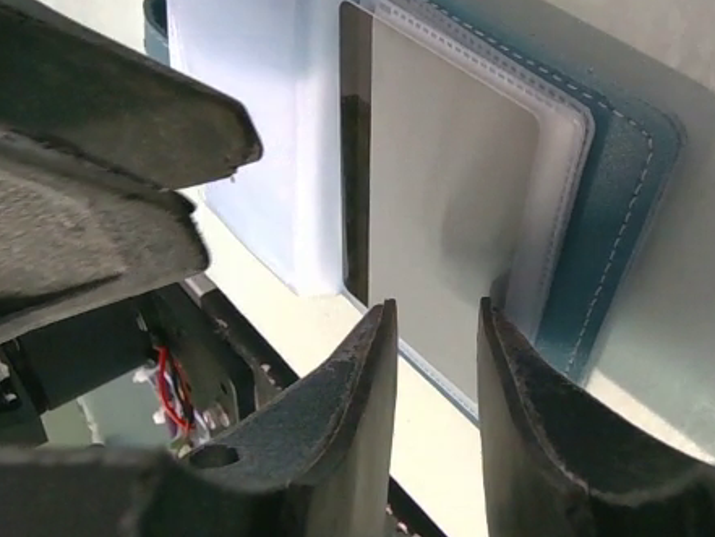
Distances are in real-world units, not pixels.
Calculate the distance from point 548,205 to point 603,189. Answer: 1.2 centimetres
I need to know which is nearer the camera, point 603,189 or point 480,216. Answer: Point 603,189
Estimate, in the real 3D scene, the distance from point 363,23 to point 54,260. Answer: 7.6 centimetres
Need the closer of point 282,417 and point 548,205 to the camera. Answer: Point 282,417
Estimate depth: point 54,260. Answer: 11.2 centimetres
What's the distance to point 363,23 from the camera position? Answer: 14.5 centimetres
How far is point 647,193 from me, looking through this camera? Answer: 10.7 centimetres
